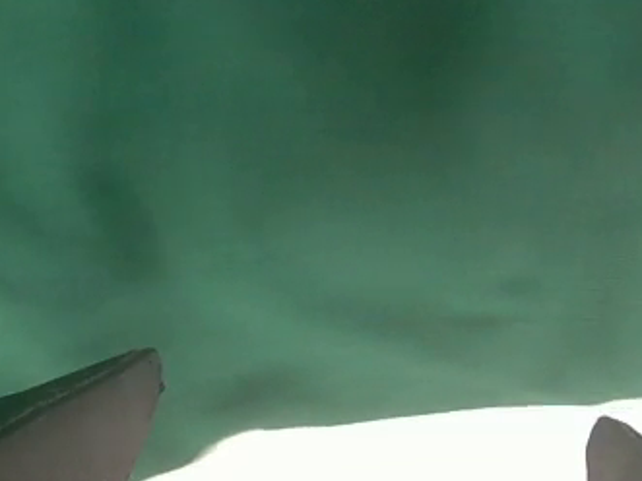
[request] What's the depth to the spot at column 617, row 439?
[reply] 125 mm
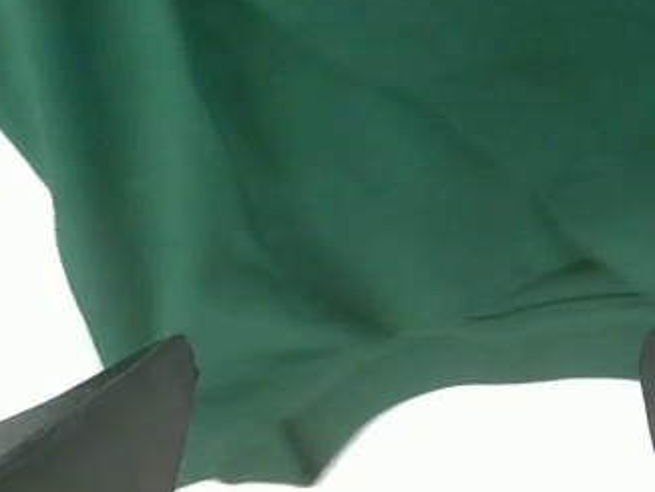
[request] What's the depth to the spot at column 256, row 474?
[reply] 258 mm
